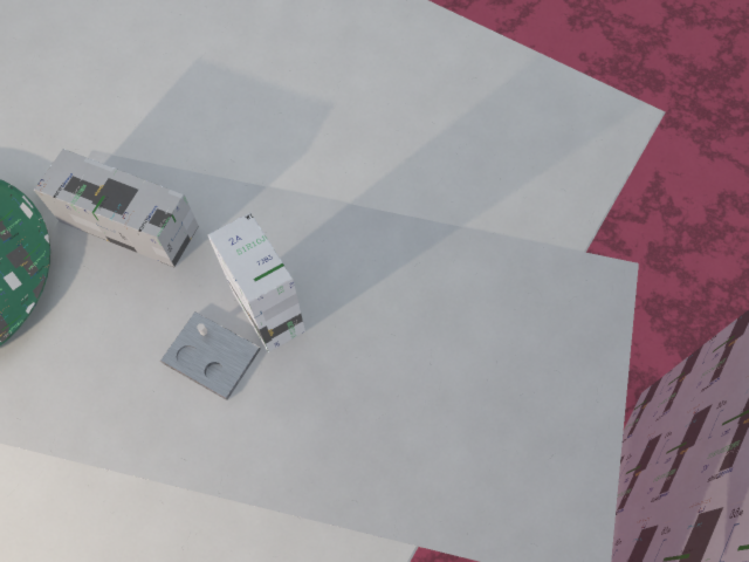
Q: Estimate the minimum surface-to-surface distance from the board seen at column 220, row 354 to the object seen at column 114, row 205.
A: 5.8 cm
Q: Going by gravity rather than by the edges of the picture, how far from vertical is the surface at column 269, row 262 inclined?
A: 90 degrees
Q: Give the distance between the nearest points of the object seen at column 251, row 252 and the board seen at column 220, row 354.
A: 0.5 cm
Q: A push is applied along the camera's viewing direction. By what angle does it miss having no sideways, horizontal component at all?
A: 24 degrees
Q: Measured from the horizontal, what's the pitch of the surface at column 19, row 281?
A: 2 degrees
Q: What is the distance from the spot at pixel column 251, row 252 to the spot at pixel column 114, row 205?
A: 18.0 cm
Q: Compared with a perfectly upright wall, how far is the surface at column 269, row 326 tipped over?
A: 0 degrees
